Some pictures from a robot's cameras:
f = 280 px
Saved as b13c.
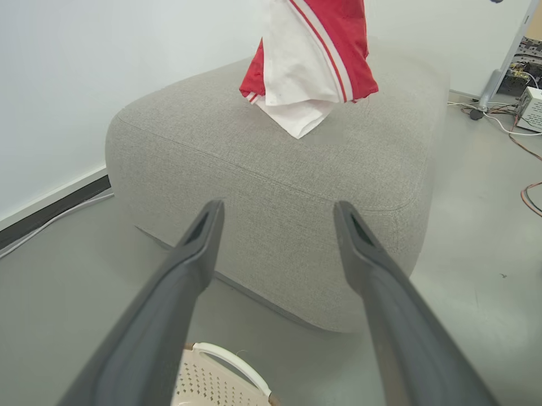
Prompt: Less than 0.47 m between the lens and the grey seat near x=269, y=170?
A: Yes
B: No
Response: A

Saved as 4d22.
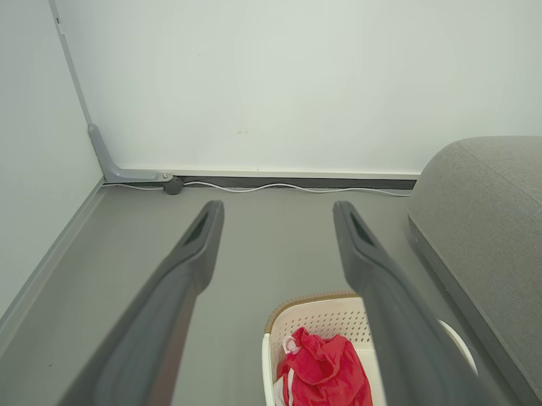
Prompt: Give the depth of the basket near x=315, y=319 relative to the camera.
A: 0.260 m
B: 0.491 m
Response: B

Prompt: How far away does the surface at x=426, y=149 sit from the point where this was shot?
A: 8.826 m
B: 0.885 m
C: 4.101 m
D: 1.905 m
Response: B

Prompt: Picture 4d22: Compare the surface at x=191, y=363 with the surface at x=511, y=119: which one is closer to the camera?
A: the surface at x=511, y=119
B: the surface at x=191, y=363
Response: B

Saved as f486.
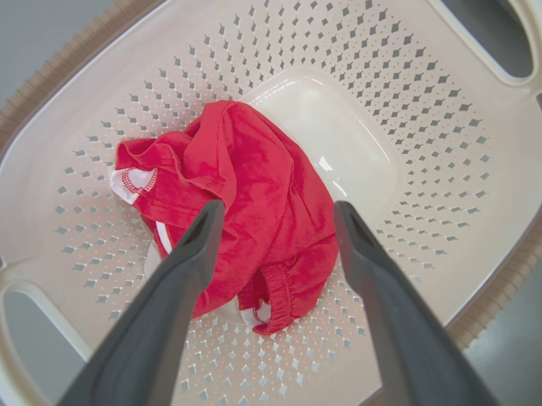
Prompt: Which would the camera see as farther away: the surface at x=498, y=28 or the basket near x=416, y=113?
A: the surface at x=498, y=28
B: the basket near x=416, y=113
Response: A

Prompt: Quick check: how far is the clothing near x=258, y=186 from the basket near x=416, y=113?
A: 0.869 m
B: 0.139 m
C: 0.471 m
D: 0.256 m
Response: B

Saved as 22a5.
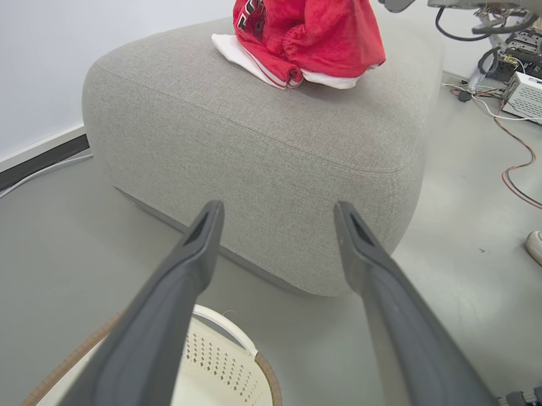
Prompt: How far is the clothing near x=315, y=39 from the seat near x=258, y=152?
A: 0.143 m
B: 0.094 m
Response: A

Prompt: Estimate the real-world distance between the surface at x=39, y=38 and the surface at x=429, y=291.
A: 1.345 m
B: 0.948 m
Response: B

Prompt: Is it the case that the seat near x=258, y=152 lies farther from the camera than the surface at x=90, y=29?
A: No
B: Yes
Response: A

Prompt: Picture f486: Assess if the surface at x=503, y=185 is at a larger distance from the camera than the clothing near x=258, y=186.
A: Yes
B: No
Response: B

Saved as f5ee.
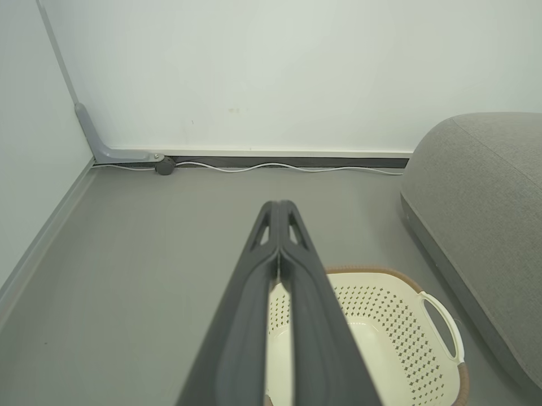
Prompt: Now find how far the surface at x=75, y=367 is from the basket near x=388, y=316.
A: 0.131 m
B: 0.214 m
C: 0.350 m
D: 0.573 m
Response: D

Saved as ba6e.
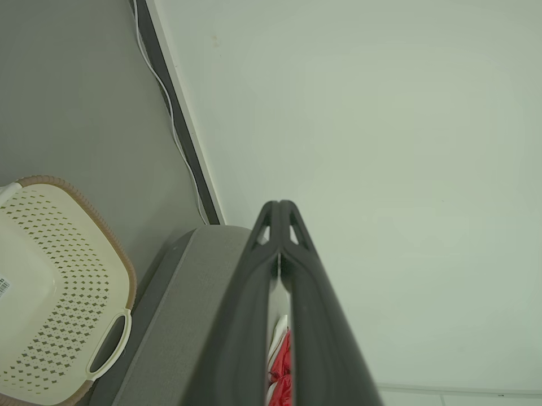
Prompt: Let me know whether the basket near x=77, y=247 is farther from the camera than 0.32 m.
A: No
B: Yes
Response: B

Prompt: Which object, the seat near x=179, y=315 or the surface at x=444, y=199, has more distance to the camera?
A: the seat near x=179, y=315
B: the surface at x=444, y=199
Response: B

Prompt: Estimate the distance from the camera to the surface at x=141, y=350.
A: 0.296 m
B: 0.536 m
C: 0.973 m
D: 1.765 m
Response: B

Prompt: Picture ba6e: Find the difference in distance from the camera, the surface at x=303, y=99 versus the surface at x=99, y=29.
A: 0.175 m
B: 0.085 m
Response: A

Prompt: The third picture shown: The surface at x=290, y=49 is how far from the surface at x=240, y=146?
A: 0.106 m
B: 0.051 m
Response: A

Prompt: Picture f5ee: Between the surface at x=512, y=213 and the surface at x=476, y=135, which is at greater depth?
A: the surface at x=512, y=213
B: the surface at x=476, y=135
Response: B

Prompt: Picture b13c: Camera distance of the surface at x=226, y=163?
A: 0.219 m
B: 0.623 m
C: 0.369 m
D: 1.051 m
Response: C

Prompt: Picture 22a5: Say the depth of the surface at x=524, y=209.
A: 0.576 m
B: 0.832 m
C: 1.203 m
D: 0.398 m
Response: B

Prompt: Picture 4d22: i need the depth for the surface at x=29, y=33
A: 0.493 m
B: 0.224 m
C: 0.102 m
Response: A

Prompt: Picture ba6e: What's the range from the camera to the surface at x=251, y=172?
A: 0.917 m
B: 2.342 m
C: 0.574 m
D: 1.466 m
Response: A

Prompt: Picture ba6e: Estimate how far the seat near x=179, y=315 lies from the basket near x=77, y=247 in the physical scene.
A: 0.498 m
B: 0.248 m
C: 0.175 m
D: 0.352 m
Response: B

